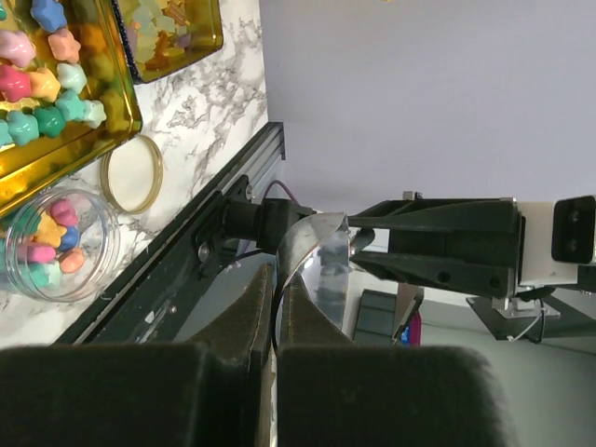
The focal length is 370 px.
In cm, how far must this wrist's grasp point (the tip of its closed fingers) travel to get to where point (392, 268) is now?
13.1

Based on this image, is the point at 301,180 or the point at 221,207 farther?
the point at 301,180

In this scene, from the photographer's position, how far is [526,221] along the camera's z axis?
0.742 ft

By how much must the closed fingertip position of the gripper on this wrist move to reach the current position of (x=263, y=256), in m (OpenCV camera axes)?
(-0.079, 0.046, 0.687)

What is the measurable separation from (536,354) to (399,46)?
2505 millimetres

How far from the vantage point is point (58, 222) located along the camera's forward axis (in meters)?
0.280

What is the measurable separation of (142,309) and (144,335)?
3.5cm

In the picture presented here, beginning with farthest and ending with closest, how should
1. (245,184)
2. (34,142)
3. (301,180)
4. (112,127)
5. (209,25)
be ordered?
(301,180) → (245,184) → (209,25) → (112,127) → (34,142)

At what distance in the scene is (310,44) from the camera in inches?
27.48

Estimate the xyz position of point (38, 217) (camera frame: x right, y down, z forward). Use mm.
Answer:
(-180, -7, 248)

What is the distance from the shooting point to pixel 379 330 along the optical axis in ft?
8.558

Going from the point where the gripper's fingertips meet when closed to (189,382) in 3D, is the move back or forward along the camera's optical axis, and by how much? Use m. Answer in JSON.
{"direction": "back", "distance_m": 0.112}

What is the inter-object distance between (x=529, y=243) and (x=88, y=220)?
36.6 cm

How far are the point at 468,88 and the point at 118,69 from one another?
23.49 inches

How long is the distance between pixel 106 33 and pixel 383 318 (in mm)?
2661

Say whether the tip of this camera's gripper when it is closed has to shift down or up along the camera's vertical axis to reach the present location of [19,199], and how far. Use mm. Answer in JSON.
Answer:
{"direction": "up", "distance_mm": 37}

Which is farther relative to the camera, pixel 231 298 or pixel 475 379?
pixel 231 298

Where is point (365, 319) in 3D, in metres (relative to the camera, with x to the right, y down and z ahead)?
(0.484, 0.683, 2.713)

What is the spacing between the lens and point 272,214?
0.564 m

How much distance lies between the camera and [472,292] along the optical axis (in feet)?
0.770

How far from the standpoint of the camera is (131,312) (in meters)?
0.427

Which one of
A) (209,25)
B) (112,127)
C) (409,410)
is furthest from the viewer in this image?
(209,25)

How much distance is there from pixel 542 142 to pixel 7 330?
0.820 metres

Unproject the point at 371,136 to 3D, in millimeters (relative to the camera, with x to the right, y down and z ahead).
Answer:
(150, -195, 774)

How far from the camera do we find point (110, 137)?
31.8 centimetres

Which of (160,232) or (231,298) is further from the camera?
(231,298)

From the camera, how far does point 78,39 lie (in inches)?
11.54
